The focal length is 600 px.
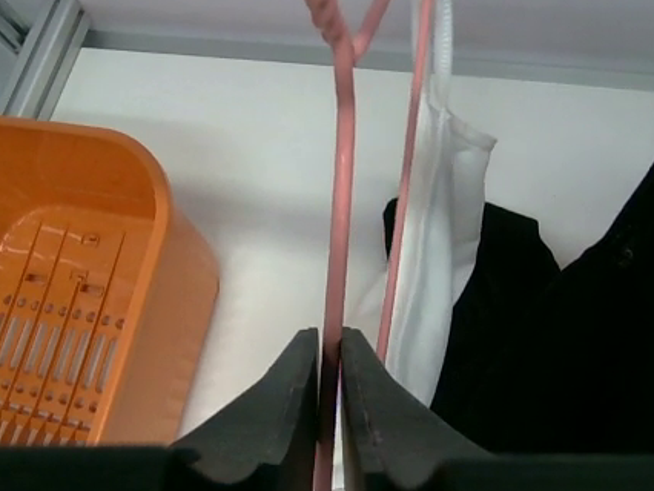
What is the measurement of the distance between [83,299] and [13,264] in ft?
0.292

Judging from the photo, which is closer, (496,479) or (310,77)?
(496,479)

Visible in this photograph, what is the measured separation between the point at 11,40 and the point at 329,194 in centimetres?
47.1

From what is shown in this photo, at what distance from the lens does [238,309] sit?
552mm

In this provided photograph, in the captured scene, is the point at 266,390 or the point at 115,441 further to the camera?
the point at 115,441

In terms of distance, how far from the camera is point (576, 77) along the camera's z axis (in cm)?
57.5

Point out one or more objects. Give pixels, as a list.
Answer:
- thin pink wire hanger [338,207]

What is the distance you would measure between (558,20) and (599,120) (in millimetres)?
98

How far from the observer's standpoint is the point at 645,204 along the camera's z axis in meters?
0.290

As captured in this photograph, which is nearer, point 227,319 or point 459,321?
point 459,321

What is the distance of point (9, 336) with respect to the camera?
565 millimetres

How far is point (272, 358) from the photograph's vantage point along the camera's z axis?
1.734ft

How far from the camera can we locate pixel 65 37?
685 millimetres

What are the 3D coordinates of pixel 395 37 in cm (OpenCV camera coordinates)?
(6.8, -20.6, 60.4)

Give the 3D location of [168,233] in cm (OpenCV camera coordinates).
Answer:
(-10.7, -0.7, 40.5)

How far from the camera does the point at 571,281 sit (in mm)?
352

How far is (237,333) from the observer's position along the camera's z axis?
543 mm

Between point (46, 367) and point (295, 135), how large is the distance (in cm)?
32.4
